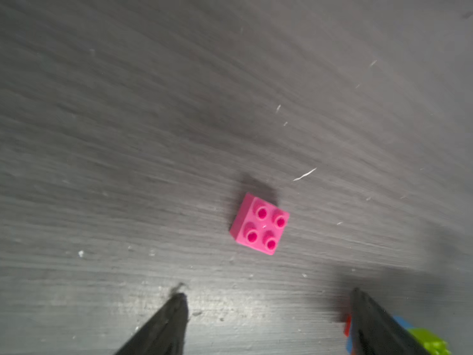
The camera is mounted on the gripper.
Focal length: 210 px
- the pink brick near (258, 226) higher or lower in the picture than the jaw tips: higher
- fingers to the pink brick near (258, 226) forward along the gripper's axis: 5.9 centimeters
